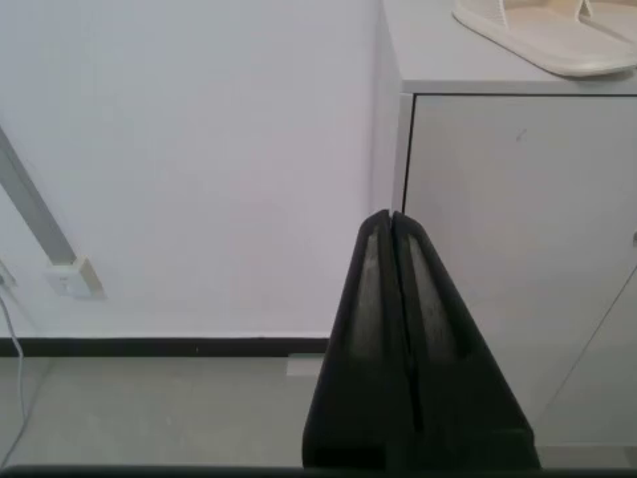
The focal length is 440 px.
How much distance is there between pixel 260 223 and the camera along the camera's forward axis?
0.62 m

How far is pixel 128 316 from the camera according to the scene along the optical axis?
764 millimetres

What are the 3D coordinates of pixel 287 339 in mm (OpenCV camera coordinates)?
(-56, 182, 785)

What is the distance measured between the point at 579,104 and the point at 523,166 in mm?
49

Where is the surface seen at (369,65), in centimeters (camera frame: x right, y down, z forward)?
(5.6, -18.9, 46.7)

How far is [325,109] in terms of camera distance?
50.5 cm

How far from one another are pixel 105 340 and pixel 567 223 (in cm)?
77.6

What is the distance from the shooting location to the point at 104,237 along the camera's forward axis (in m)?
0.65

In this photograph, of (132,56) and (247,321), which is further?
(247,321)

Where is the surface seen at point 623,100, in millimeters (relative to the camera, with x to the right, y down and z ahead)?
(185, -85, 245)

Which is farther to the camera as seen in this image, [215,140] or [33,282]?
[33,282]

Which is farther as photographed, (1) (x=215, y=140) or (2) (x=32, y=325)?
(2) (x=32, y=325)

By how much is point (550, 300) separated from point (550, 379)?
0.14m

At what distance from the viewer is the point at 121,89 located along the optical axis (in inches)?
19.90

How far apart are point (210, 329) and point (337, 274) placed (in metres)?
0.27

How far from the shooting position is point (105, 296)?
0.73 meters

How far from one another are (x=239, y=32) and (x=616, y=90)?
1.194 ft

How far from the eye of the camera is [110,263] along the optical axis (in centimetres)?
68.2

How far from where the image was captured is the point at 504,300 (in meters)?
0.36

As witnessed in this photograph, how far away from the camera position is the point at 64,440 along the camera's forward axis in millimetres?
731

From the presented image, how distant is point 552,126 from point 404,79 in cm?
10.1

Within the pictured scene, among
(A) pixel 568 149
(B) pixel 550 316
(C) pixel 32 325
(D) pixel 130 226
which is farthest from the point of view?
(C) pixel 32 325

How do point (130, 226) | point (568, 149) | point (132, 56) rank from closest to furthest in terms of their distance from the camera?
1. point (568, 149)
2. point (132, 56)
3. point (130, 226)
